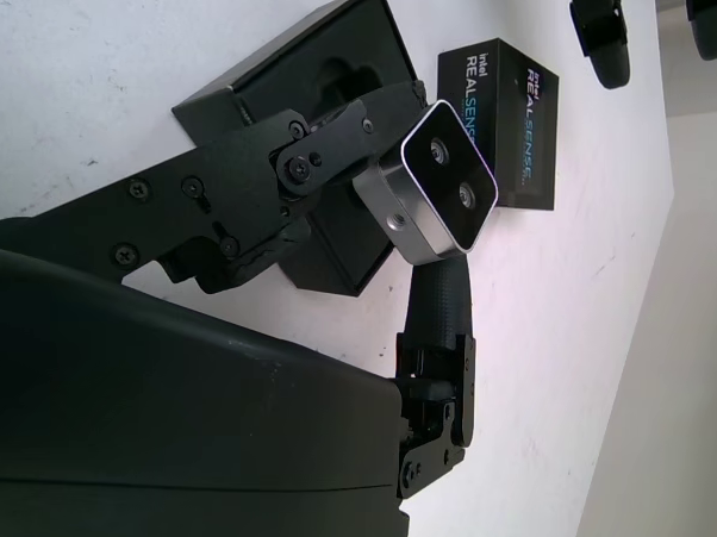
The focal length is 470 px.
I want to know how far point (515, 479) is from the open box @ (286, 88). I need it in inches. -> 15 inches
Estimate the distance from the camera to point (588, 516). I need it in inches. -> 22 inches
What's the depth of the open box @ (286, 88) in this frame in inches? -> 6 inches
From the camera's point of view, is point (686, 220) or point (6, 205) farther away? -> point (686, 220)
Please identify which of point (305, 185) and point (638, 30) is nearest the camera. -> point (305, 185)
Point (515, 479) or point (330, 70), which one's closer? -> point (330, 70)
